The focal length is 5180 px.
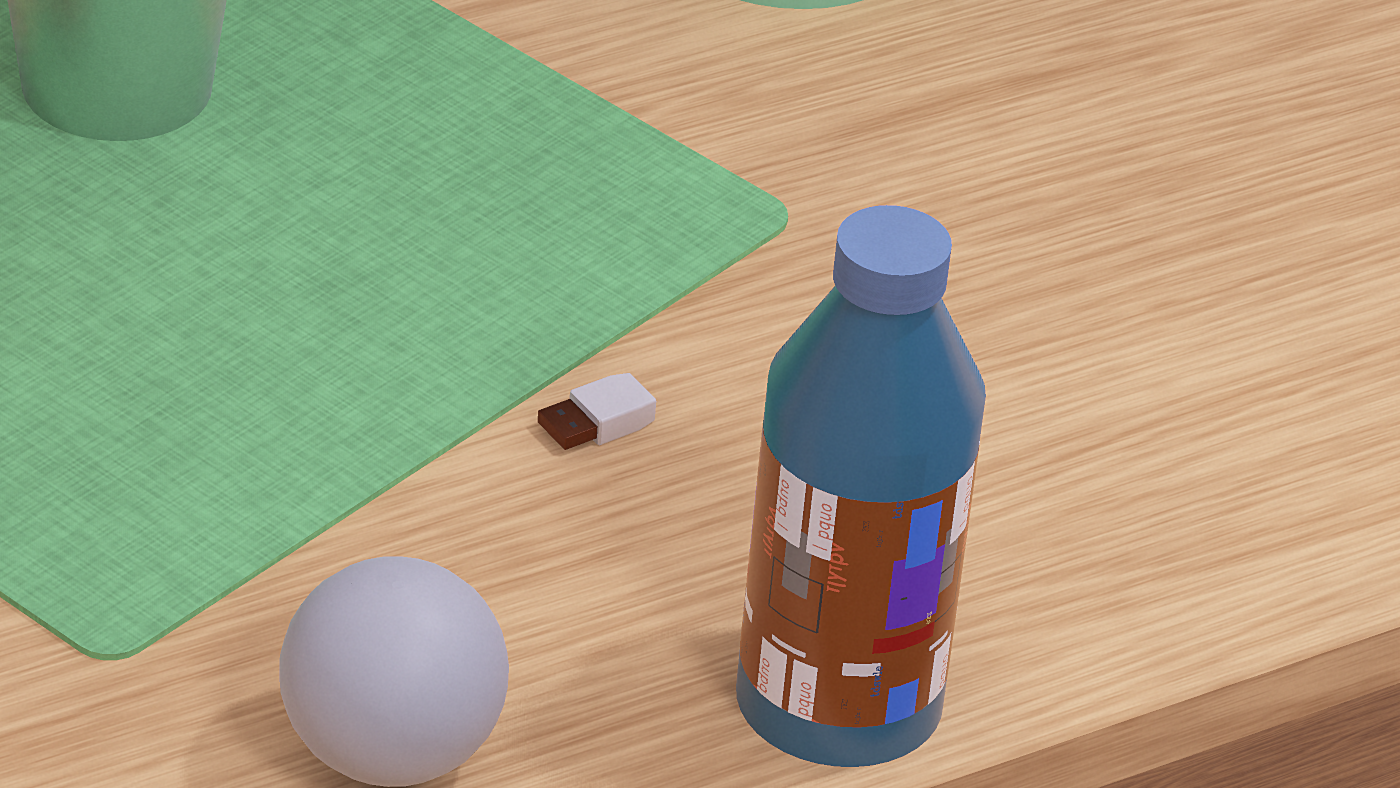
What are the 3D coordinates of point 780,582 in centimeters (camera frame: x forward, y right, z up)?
(139.7, 2.2, -5.1)

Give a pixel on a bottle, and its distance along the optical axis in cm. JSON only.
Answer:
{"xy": [862, 504], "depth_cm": 136.7}

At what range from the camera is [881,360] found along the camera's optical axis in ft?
4.432

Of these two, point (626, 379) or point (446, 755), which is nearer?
point (446, 755)

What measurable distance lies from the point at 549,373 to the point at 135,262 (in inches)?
5.27

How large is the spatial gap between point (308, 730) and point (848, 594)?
0.149 metres

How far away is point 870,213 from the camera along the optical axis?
4.450 ft

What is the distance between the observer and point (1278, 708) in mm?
1486

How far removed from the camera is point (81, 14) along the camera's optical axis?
1585 mm

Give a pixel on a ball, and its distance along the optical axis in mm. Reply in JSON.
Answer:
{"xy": [394, 671], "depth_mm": 1367}

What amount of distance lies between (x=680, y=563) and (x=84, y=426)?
7.10 inches

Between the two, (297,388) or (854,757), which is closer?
(854,757)

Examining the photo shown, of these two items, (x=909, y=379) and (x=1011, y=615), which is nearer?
(x=909, y=379)

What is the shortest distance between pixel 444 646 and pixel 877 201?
1.029ft

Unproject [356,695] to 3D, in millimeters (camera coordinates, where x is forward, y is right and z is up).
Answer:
(1368, -91, -80)

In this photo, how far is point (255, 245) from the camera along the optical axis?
1.586 m

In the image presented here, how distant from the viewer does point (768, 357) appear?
61.61 inches

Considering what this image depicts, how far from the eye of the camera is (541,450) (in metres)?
1.523

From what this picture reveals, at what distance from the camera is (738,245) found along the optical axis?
1.603m
